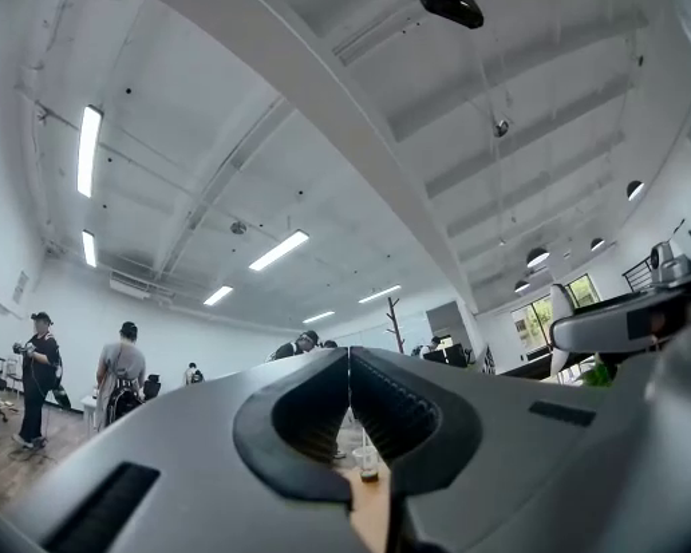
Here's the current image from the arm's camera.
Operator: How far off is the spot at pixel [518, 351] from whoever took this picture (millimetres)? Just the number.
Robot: 5532
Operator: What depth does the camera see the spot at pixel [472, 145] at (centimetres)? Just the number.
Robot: 245
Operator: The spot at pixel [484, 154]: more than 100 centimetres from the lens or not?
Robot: Yes.
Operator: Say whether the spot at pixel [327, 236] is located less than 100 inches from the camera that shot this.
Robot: No.
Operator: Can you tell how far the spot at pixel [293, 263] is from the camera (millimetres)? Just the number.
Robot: 4628
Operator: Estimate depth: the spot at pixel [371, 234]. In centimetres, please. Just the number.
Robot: 416
